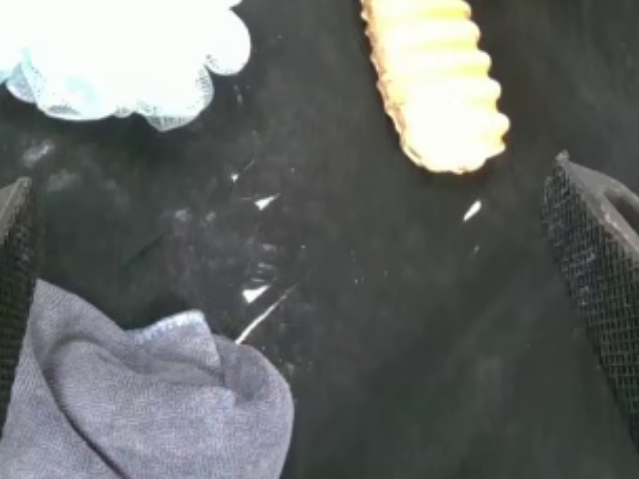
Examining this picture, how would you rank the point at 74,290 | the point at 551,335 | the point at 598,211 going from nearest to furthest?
the point at 598,211 < the point at 74,290 < the point at 551,335

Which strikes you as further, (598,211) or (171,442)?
(171,442)

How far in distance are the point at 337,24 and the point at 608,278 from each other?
30.8cm

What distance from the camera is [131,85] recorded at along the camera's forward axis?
0.261m

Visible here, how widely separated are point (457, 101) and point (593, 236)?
26.6cm

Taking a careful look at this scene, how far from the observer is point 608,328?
4.26 inches

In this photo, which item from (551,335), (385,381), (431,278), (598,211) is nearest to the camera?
(598,211)

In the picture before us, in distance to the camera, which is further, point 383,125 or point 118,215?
point 383,125

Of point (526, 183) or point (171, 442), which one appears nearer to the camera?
point (171, 442)

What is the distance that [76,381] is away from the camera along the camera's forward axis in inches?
8.47

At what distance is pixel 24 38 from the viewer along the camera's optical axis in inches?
9.36

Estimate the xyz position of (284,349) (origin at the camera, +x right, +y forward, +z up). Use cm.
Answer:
(-1.6, 30.8, -4.9)

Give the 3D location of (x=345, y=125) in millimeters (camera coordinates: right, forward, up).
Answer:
(13, 365, 61)

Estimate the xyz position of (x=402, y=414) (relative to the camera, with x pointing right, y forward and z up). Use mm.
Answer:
(38, 329, -82)

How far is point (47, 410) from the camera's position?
19.8cm

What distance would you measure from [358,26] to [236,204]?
0.145 meters

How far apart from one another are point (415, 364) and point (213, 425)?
0.455 feet

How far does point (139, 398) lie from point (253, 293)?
0.316ft

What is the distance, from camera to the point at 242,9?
0.356m

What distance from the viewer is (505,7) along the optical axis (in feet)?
1.521

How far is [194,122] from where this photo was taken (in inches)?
12.58

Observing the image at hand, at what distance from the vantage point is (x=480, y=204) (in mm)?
396

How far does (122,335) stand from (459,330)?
7.23 inches
